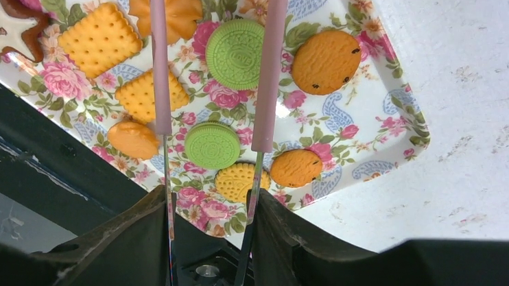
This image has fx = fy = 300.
Looking from the camera, where would a wedge on the orange round @ (328, 57) stop it from drifting sideways into the green round @ (235, 41), left or right?
[A] right [B] left
B
If the arm picks up the green round @ (235, 41) and sets it down on the orange round @ (328, 57), is its sideways motion in the image leftward?
[A] yes [B] no
B
